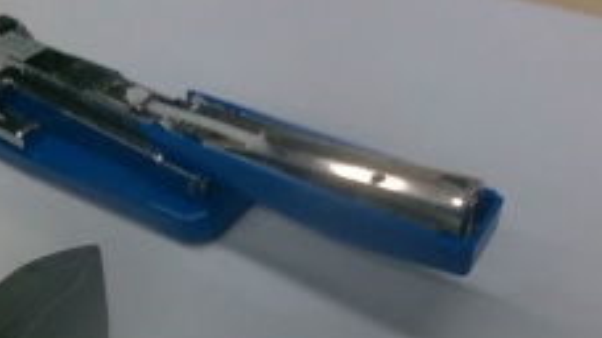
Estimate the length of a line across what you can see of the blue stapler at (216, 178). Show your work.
Actual span ~ 4.7 cm
Opposite edges: (196, 240), (242, 105)
Span in pixels = sqrt((242 - 196)**2 + (240 - 105)**2) = 143 px
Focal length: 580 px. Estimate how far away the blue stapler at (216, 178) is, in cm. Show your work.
Depth = focal length * actual span / span in pixels = 580 * 4.7 / 143 = 19.1 cm
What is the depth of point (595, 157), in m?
0.22
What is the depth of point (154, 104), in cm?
19.6
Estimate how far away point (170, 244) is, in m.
0.19
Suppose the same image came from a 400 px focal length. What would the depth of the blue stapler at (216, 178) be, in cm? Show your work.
Depth = focal length * actual span / span in pixels = 400 * 4.7 / 143 = 13.1 cm
